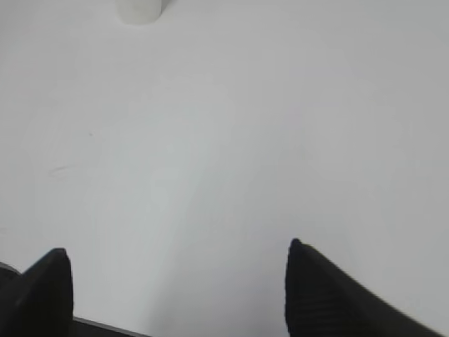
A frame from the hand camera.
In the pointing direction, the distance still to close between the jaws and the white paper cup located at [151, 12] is 42.0 cm.
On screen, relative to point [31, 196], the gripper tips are lower.
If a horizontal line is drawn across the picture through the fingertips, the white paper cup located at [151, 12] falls above it.
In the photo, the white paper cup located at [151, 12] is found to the left of the gripper.
